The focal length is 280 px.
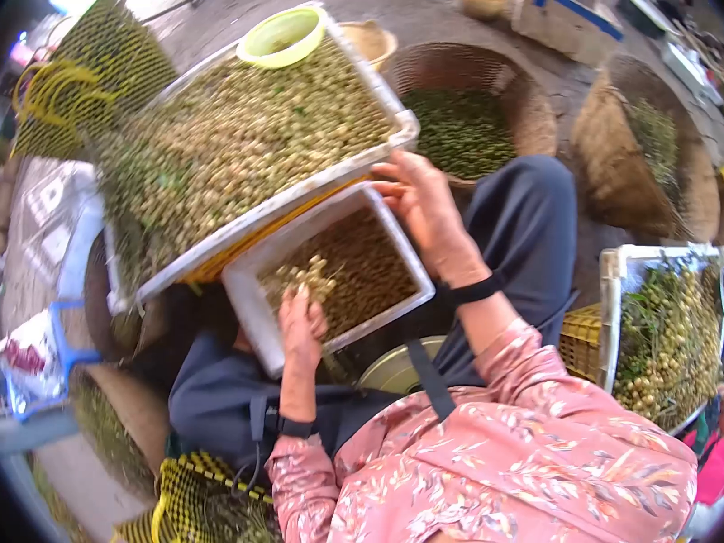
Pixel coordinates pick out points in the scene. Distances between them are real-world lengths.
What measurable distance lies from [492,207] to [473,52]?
725 mm

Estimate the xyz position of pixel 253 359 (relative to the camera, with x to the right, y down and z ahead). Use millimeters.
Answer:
(-257, 206, 594)

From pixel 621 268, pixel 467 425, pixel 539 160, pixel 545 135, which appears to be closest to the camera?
pixel 467 425

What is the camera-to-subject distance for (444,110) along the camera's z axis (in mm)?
761

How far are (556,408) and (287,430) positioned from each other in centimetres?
33.4

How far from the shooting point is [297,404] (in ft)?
1.144

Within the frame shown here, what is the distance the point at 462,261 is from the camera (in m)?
0.314

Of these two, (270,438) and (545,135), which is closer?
(270,438)

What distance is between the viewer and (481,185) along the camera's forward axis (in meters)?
0.373

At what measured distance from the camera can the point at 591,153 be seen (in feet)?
1.755

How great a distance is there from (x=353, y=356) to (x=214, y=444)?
515mm

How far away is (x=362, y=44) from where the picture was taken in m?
0.730

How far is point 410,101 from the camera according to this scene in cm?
75.9

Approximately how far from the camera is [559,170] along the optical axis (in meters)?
0.297

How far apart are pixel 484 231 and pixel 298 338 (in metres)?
0.309

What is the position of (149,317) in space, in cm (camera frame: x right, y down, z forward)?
(-64.9, 14.0, 65.1)

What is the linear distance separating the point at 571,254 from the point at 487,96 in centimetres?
73.9

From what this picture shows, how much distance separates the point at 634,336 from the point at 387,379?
0.545 meters

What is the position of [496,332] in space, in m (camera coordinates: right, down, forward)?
(0.167, 0.077, 0.311)

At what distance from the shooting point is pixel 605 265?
412mm

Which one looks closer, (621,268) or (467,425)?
(467,425)

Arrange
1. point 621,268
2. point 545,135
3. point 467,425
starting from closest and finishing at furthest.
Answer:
point 467,425, point 621,268, point 545,135

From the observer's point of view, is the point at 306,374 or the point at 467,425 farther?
the point at 306,374
